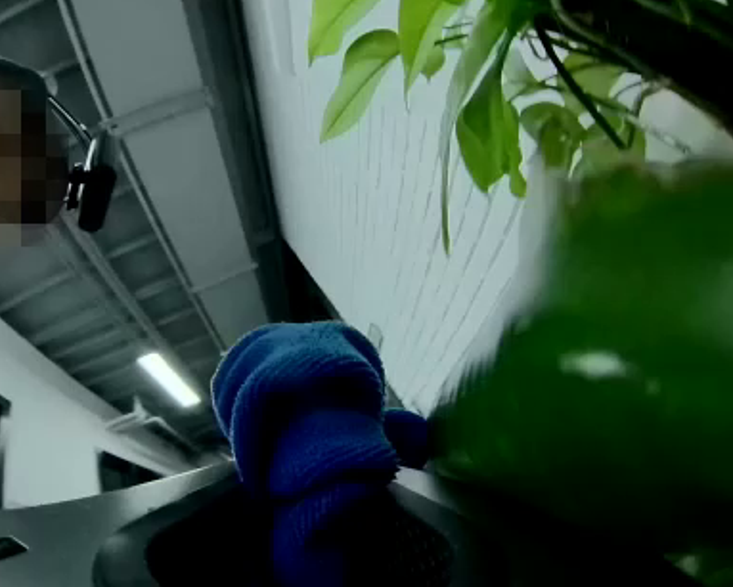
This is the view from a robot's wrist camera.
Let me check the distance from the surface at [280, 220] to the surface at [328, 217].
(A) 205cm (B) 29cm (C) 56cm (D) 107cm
D
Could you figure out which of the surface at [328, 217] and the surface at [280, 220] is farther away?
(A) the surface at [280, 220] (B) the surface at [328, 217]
A
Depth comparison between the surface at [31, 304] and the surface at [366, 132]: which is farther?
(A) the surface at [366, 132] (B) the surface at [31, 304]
B
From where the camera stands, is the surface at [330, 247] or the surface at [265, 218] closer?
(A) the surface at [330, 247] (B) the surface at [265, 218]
A
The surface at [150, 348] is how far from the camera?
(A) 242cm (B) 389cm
A
